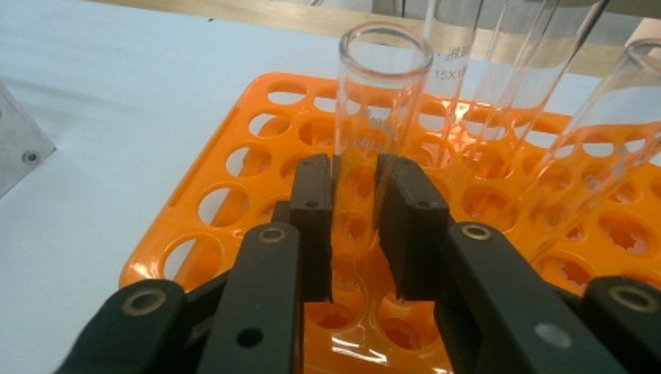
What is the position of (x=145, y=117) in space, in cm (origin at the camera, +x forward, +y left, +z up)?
(22.3, 12.2, 4.6)

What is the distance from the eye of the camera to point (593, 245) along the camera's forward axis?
10.8 centimetres

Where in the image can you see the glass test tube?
(382, 94)

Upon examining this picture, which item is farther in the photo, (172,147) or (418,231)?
(172,147)

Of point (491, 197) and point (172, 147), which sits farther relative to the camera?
point (172, 147)

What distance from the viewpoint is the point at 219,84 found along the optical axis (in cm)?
24.7

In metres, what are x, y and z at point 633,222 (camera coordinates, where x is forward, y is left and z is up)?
(0.114, -0.103, -0.012)

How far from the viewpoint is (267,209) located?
0.120m

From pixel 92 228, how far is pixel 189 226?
0.300 ft

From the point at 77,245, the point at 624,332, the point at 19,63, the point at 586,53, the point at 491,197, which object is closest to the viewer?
the point at 624,332

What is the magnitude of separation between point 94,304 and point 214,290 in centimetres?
11.2

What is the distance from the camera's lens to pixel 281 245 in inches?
2.74

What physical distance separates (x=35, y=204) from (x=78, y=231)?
3.4cm

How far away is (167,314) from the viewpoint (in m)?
0.054

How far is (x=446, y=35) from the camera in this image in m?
0.097

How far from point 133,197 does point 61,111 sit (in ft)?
0.341

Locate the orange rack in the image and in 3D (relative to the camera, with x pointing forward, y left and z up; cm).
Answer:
[234, 123], at (14.6, 4.1, 2.7)

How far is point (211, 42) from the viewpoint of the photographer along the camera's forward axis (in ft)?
0.934

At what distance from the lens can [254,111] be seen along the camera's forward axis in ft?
0.495
